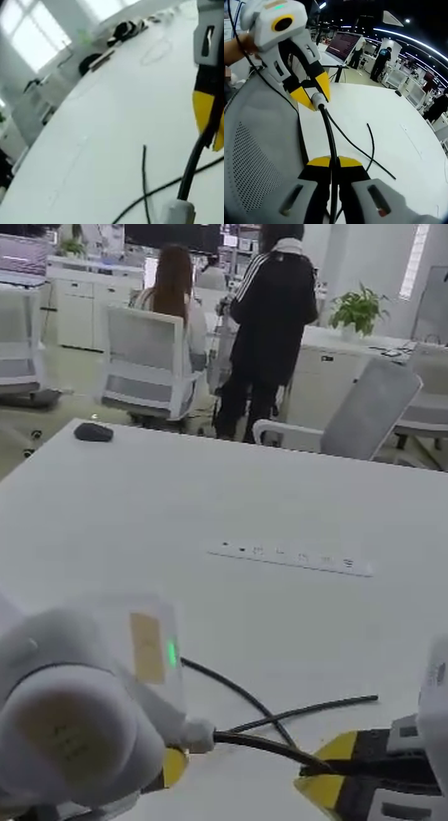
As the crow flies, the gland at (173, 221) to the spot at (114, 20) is 108.0 in.
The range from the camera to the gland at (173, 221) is 3.7 in.
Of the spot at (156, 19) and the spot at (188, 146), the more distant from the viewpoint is the spot at (156, 19).
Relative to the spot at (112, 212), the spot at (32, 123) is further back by 40.8 in.
